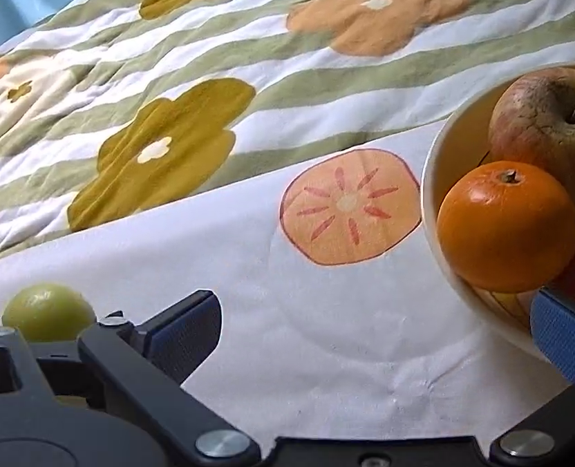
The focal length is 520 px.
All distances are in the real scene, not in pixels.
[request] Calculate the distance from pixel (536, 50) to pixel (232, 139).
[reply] around 16.3 inches
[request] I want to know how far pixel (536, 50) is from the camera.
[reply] around 23.2 inches
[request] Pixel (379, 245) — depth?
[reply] around 10.7 inches
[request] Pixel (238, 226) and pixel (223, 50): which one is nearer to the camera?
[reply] pixel (238, 226)
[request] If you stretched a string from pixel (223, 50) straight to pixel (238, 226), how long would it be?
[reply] around 22.0 inches
